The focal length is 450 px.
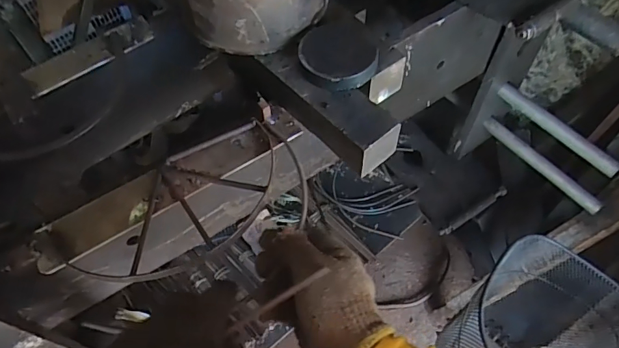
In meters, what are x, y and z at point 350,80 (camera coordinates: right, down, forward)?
(0.041, -0.092, 0.439)

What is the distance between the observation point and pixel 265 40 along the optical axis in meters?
0.464

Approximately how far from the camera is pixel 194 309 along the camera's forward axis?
32.1 cm

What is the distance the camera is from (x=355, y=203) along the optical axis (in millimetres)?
1051

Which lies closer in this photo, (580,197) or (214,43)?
(214,43)

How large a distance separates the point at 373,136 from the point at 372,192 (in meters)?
0.667

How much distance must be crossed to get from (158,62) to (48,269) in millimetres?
375

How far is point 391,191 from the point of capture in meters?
1.066

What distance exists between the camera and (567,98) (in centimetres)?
104.8

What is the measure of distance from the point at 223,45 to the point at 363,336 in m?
0.319

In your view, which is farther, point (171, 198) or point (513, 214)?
point (513, 214)

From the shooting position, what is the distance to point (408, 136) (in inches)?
45.47

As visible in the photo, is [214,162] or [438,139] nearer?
[214,162]

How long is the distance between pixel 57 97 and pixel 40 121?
1.49 inches

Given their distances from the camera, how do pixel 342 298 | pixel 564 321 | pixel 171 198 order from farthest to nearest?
pixel 564 321, pixel 171 198, pixel 342 298

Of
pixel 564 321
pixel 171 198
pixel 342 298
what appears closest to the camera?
pixel 342 298

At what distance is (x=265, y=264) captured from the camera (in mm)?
393

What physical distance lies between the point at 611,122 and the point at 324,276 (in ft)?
2.778

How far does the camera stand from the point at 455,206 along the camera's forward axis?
41.86 inches

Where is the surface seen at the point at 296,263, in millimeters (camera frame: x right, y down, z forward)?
(-11, 76, 375)

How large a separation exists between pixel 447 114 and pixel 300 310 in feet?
2.849

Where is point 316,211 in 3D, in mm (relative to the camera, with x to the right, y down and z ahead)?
(17, 86, 1028)

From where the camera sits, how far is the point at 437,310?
4.138 feet
